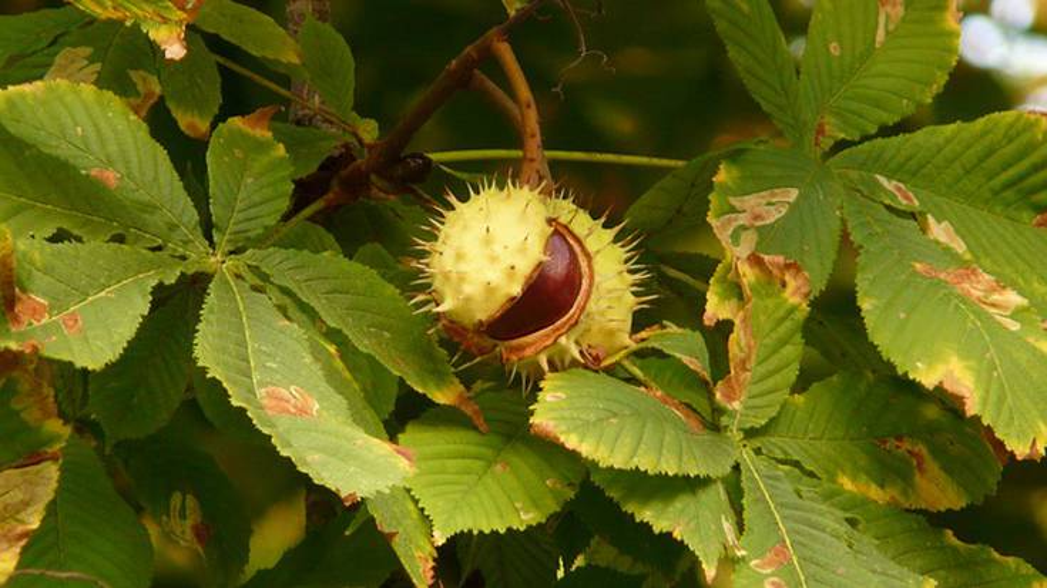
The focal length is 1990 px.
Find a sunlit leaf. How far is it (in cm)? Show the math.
Location: (627, 426)
Endpoints: (539, 397), (734, 460)
Span in the image = √((734 - 539)² + (460 - 397)²) = 205 px
Physical span ≈ 5.1 cm
Distance from the camera = focal length × physical span / span in the image = 1990 × 5.1 / 205 = 49.5 cm
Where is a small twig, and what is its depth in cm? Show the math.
Location: (557, 155)
Endpoints: (426, 155), (685, 161)
Span in the image = √((685 - 426)² + (161 - 155)²) = 259 px
Physical span ≈ 7.9 cm
Distance from the camera = focal length × physical span / span in the image = 1990 × 7.9 / 259 = 60.7 cm
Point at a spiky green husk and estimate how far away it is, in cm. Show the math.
Location: (512, 254)
Endpoints: (438, 228), (631, 316)
Span in the image = √((631 - 438)² + (316 - 228)²) = 212 px
Physical span ≈ 5.7 cm
Distance from the camera = focal length × physical span / span in the image = 1990 × 5.7 / 212 = 53.5 cm
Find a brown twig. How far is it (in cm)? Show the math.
Location: (526, 117)
Endpoints: (503, 37), (542, 184)
Span in the image = √((542 - 503)² + (184 - 37)²) = 152 px
Physical span ≈ 4.3 cm
Distance from the camera = focal length × physical span / span in the image = 1990 × 4.3 / 152 = 56.3 cm
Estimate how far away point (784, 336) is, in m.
0.524
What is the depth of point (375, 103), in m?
0.741
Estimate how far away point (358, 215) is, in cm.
61.8
